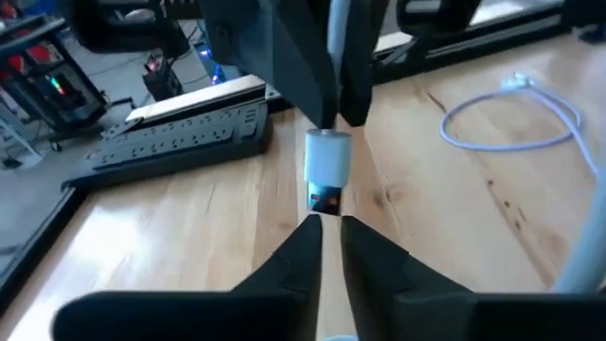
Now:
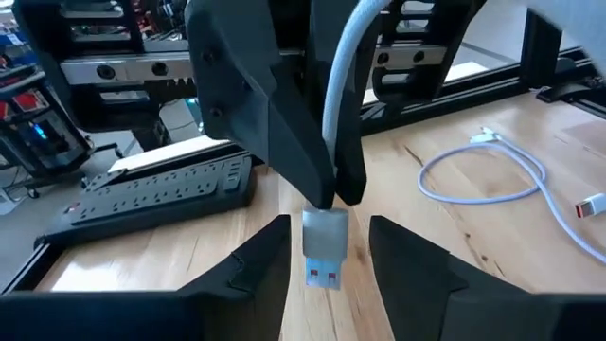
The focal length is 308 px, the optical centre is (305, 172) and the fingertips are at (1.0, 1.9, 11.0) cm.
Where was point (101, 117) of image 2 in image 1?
[107, 38]
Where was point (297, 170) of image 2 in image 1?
[301, 91]
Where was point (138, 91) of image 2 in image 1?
[144, 10]
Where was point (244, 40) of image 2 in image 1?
out of view
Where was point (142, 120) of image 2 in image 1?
[150, 44]
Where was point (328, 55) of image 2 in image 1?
out of view
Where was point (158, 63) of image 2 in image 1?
out of view
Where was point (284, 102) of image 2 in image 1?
[288, 12]
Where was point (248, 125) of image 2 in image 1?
[256, 48]
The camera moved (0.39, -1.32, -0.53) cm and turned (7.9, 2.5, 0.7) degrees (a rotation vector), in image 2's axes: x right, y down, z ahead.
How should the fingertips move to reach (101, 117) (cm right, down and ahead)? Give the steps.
In image 1: (107, 38)
Lens distortion: small
With the camera's turn undone = (107, 38) rotated by (-7.9, -2.5, -0.7) degrees = (96, 85)
Parallax in y = 85 - 117 = -32 px
Pixels from centre = 85 - 172 = -87 px
Depth = (focal length × move down - pixels from centre × move ahead) / parallax = (308 × (-1.32) - (-87) × (-0.53)) / (-32) = (-406.56 - 46.11) / (-32) = -452.67 / (-32) = 14.1 cm
Right of the camera = (x - centre x) × depth / focal length = (101 - 305) × 14.1 / 308 = -9.3 cm
Down from the camera = (y - centre y) × depth / focal length = (117 - 172) × 14.1 / 308 = -2.5 cm
Offset = (right, down, depth) - fingertips = (-9.3, -2.5, 14.1) - (1.0, 1.9, 11.0) = (-10.3, -4.4, 3.1) cm
Would closing now pinch that exact spot? no
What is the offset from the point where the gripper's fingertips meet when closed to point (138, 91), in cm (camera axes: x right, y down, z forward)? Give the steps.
In image 1: (144, 10)
Lens distortion: small
With the camera's turn undone = (144, 10) rotated by (-7.9, -2.5, -0.7) degrees = (135, 60)
Parallax in y = 60 - 91 = -31 px
Pixels from centre = 60 - 172 = -112 px
Depth = (focal length × move down - pixels from centre × move ahead) / parallax = (308 × (-1.32) - (-112) × (-0.53)) / (-31) = (-406.56 - 59.36) / (-31) = -465.92 / (-31) = 15.0 cm
Right of the camera = (x - centre x) × depth / focal length = (138 - 305) × 15.0 / 308 = -8.1 cm
Down from the camera = (y - centre y) × depth / focal length = (91 - 172) × 15.0 / 308 = -3.9 cm
Offset = (right, down, depth) - fingertips = (-8.1, -3.9, 15.0) - (1.0, 1.9, 11.0) = (-9.1, -5.8, 4.0) cm
Would closing now pinch that exact spot? no
